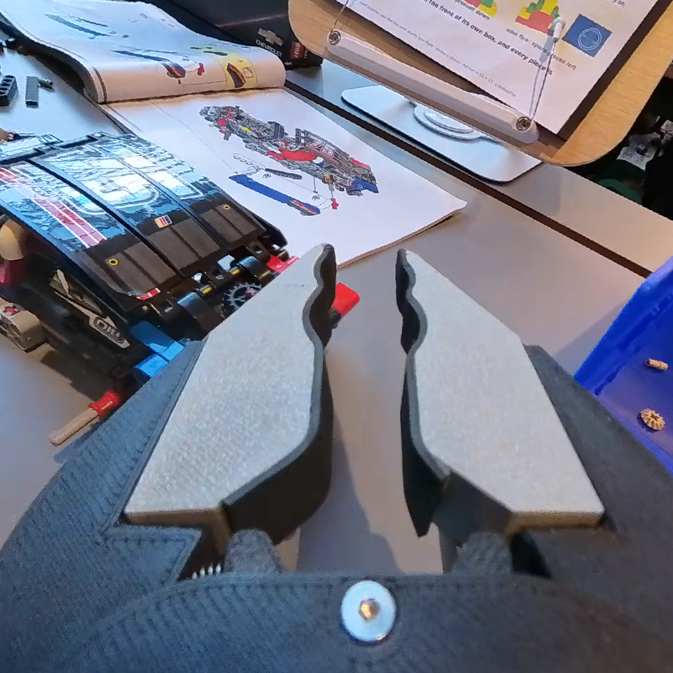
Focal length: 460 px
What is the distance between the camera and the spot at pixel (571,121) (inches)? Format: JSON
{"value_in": 13.9}
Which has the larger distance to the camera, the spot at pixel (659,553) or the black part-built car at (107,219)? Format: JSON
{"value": "black part-built car at (107,219)"}
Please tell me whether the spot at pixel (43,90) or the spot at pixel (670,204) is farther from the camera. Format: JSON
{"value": "spot at pixel (670,204)"}
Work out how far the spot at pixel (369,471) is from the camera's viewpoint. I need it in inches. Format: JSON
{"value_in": 7.9}
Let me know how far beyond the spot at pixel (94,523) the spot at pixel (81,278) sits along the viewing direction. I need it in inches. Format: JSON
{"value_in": 3.7}
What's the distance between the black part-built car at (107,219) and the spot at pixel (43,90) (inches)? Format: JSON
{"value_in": 11.3}
